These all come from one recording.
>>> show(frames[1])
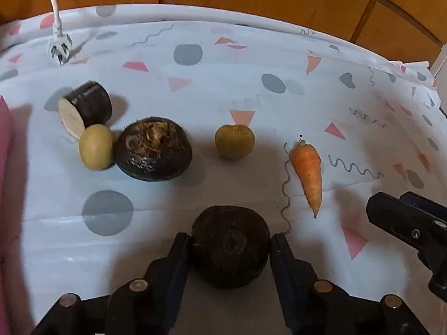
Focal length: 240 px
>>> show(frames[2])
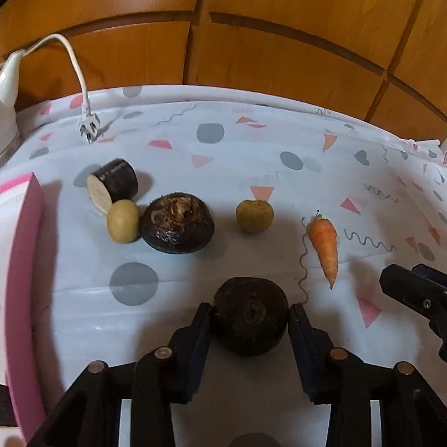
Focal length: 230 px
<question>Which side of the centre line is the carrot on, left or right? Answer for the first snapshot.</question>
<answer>Right</answer>
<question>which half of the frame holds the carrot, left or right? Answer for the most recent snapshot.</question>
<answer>Right</answer>
